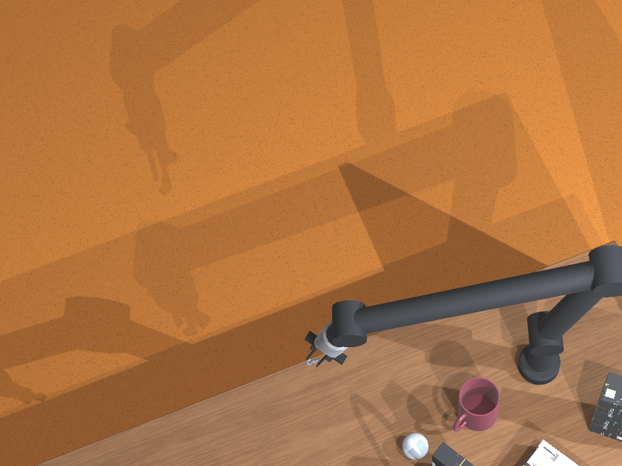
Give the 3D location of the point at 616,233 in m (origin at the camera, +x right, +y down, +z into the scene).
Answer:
(0.884, 0.001, 3.460)

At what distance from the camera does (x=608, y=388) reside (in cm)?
241.0

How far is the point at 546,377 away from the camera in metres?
2.621

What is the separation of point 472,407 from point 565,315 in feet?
1.280

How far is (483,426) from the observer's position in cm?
258.8

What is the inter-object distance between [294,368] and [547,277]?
722mm

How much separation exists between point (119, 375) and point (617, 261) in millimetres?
1694

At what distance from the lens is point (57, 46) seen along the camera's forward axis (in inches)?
155.56

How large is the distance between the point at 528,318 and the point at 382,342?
37.7 cm

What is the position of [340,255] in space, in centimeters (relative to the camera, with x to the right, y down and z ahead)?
(8.6, 6.5, 351.5)

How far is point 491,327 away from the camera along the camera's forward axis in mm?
2722

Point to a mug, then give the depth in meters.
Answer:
(477, 405), 2.641 meters

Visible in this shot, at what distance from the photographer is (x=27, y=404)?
134.05 inches

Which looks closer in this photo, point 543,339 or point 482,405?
point 543,339

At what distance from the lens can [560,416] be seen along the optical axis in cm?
261.5

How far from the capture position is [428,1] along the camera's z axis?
388.6cm

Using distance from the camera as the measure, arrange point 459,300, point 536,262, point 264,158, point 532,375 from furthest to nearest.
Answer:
point 264,158 → point 536,262 → point 532,375 → point 459,300

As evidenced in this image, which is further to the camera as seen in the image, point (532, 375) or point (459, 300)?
point (532, 375)
